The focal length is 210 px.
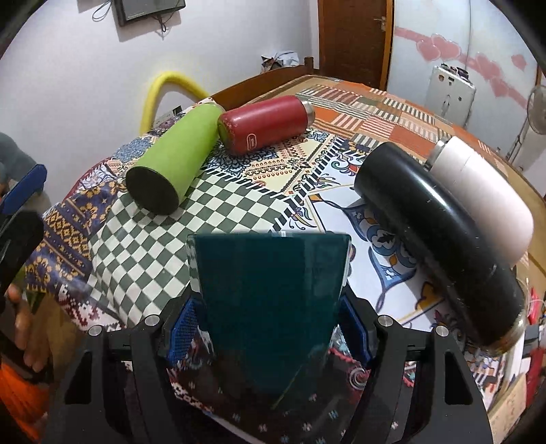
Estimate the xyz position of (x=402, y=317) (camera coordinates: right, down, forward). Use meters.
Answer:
(0.101, 0.068, 0.123)

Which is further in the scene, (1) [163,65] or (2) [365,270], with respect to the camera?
(1) [163,65]

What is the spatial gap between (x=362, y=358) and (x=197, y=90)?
59.04 inches

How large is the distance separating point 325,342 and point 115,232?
229mm

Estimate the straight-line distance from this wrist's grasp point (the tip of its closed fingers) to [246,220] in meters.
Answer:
0.078

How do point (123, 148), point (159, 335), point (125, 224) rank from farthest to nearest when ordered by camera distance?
point (123, 148)
point (125, 224)
point (159, 335)

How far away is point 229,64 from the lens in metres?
1.238

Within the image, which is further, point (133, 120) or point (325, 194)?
point (133, 120)

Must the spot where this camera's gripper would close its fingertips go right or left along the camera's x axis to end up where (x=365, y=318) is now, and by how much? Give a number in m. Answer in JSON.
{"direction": "right", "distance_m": 0.040}

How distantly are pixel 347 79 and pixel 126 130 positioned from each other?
8.212 feet

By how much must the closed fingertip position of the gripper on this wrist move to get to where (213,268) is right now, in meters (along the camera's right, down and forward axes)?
(-0.024, -0.019, -0.043)

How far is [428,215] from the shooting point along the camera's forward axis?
0.116m

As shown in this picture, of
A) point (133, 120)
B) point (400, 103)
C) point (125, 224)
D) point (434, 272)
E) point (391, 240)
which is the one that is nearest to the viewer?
point (434, 272)

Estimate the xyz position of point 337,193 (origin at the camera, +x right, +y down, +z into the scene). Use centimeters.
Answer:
(7.1, -3.3, 20.4)

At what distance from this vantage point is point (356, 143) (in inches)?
10.27

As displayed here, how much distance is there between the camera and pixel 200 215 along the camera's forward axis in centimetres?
20.1

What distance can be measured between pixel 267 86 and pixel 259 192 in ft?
2.915

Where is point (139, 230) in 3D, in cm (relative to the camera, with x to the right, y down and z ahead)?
(-13.7, 0.4, 19.7)

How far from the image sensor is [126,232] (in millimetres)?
197

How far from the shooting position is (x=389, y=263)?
0.152m

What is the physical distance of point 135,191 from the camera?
0.183 m

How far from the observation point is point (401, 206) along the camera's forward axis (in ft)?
0.440

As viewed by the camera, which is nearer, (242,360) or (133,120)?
(242,360)

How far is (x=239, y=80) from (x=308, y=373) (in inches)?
72.70

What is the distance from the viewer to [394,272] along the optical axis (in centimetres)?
14.6

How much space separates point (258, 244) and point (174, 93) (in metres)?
1.390

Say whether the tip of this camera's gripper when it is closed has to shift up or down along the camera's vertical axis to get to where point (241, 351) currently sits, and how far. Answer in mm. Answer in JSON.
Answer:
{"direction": "down", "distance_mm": 22}
